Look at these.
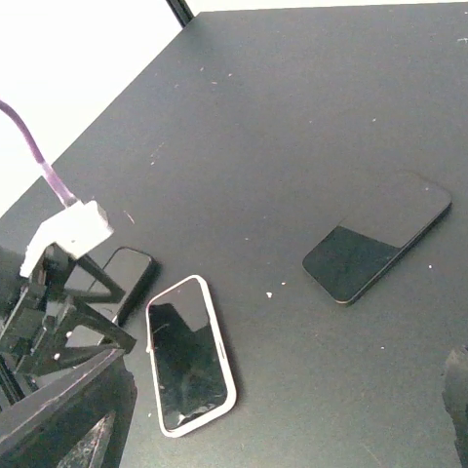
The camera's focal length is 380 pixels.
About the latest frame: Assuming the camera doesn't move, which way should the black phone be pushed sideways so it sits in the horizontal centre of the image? Left
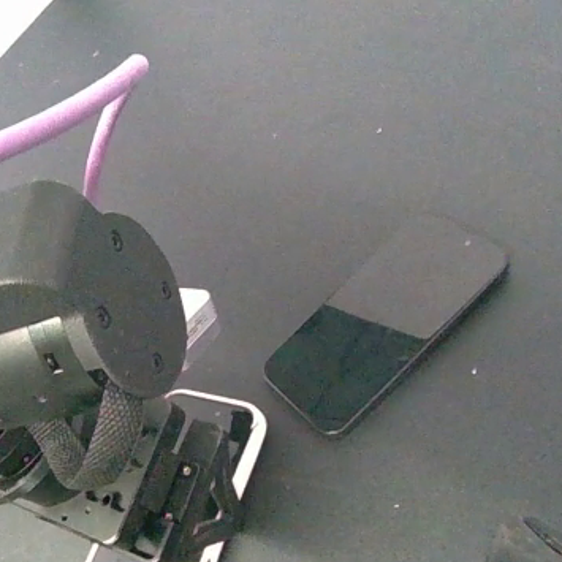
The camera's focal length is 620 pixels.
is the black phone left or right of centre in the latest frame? Right
